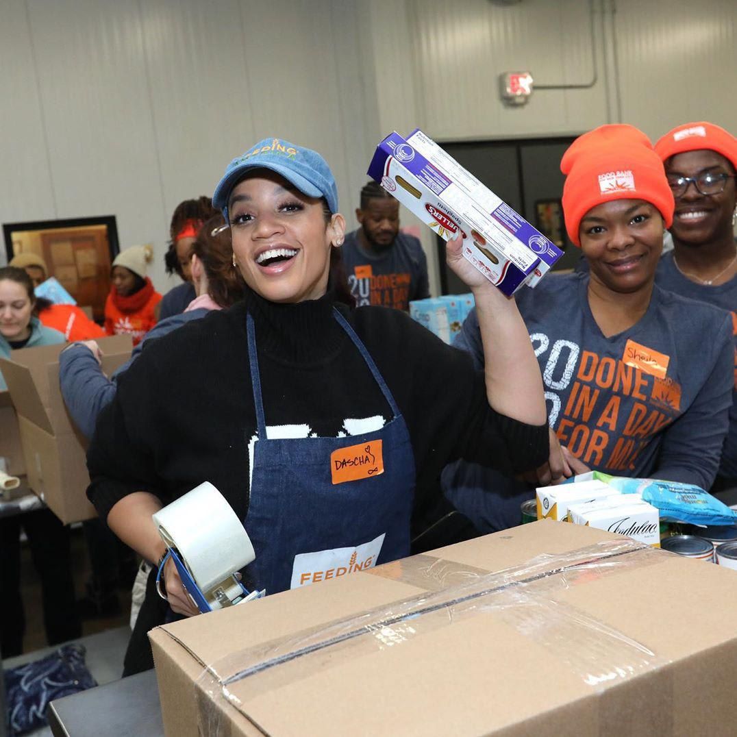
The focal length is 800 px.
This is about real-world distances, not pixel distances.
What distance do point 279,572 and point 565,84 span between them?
24.9 feet

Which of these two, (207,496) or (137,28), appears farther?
(137,28)

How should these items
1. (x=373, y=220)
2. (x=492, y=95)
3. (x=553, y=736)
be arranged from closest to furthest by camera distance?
(x=553, y=736)
(x=373, y=220)
(x=492, y=95)

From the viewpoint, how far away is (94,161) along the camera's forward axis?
241 inches

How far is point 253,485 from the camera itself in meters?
1.25

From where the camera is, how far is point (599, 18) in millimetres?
7941

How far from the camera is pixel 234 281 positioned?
2070 mm

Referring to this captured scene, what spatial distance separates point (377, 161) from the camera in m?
1.26

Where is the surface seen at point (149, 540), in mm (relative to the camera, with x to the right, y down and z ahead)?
(-352, 277, 1291)

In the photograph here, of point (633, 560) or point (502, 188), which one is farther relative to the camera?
point (502, 188)

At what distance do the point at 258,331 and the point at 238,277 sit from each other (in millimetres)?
731

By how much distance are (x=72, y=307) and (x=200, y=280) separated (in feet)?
7.52

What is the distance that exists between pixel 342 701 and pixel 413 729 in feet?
0.22

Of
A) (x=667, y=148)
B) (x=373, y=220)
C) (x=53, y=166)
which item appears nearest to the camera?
(x=667, y=148)

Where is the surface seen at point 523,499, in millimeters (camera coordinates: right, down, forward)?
(344, 291, 1781)

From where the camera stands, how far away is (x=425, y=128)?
23.3ft

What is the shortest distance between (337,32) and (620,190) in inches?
228

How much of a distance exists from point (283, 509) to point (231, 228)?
19.8 inches

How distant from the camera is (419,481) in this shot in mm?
1427

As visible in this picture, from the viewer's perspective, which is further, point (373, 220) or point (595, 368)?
point (373, 220)

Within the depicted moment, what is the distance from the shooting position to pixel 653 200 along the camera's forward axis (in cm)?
177

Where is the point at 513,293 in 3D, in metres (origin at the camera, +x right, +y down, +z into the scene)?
(0.25, -0.13, 1.36)

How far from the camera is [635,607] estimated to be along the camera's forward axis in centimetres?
73
